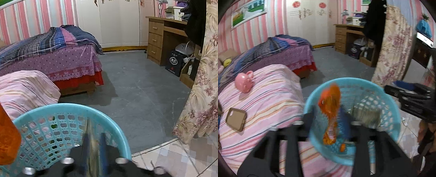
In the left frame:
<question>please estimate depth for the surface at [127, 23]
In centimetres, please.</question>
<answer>221.0 centimetres</answer>
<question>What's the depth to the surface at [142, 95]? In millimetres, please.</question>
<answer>1151 millimetres</answer>
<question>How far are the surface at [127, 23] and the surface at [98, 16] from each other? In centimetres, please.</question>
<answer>57.8 centimetres</answer>
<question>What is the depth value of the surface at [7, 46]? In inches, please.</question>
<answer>63.6 inches</answer>
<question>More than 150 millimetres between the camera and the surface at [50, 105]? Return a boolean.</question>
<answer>True</answer>
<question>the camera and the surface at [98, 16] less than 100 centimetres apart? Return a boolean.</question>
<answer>False</answer>
